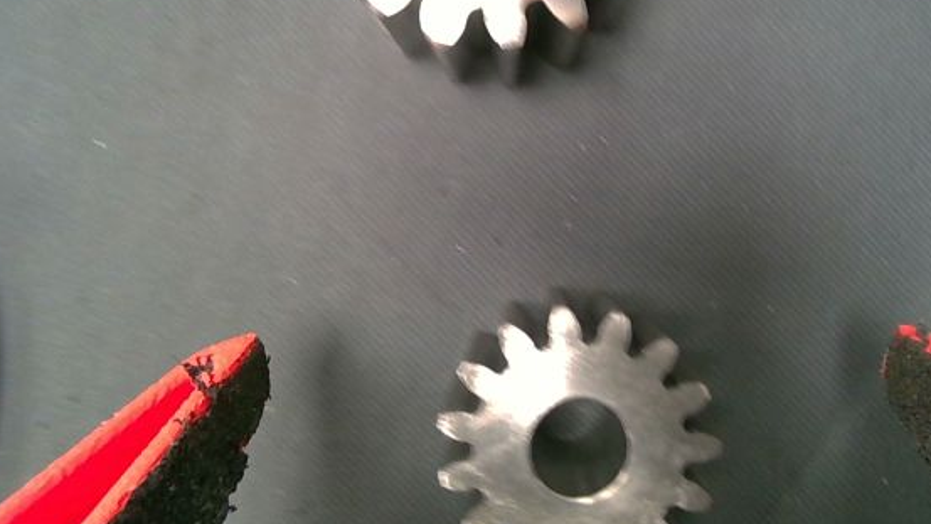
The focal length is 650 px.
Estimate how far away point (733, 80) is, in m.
0.113
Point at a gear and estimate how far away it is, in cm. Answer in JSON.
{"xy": [600, 523], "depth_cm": 9.2}
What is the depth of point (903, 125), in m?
0.113
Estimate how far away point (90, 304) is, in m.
0.113
